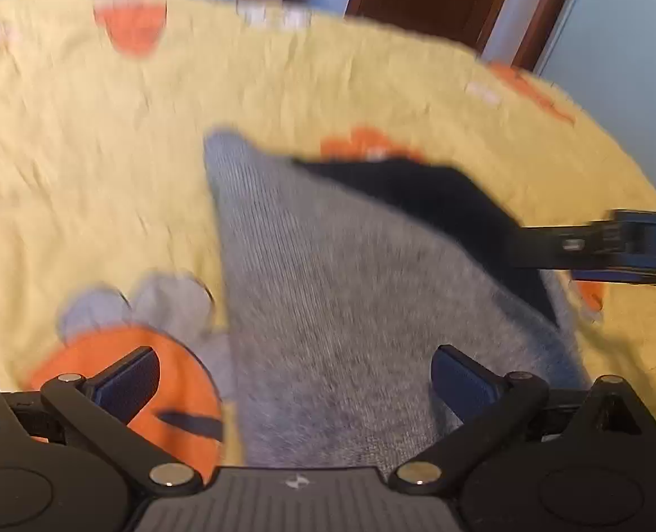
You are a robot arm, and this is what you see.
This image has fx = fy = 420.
(1) Work out how far the point at 638,255 is from the camera's viewpoint. Measure in metres. Leave out the unit.
Solution: 0.133
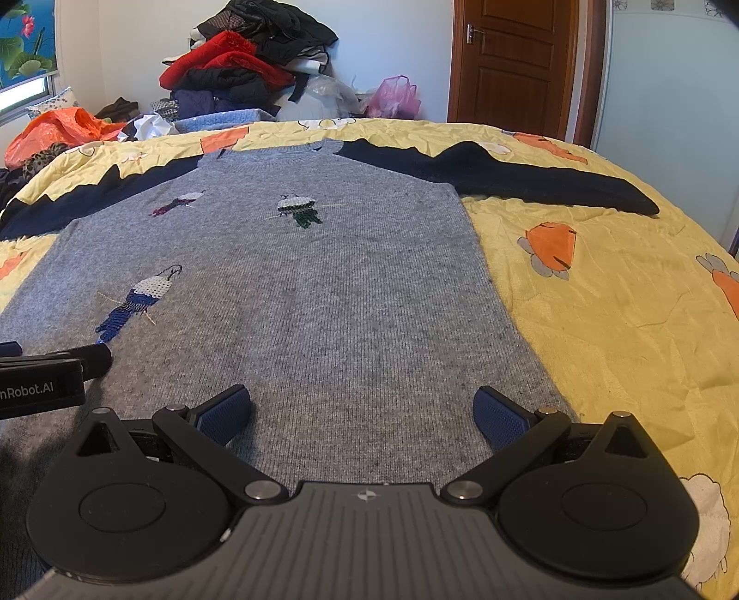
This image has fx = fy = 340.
(2) Work out how far the point at 406,59 is from the camera's viewpoint. Measure in metres. Leave out the unit.
Solution: 1.769
